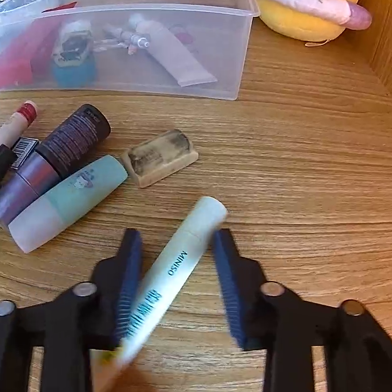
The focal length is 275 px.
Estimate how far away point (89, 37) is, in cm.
17.2
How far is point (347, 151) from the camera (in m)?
0.165
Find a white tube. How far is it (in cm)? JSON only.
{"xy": [175, 53], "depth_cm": 17.5}
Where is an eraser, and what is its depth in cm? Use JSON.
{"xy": [160, 155], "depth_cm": 15.3}
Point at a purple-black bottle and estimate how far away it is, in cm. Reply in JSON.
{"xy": [56, 165], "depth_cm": 14.0}
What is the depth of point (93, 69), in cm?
19.5
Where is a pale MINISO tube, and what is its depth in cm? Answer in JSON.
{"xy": [175, 266], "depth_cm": 11.1}
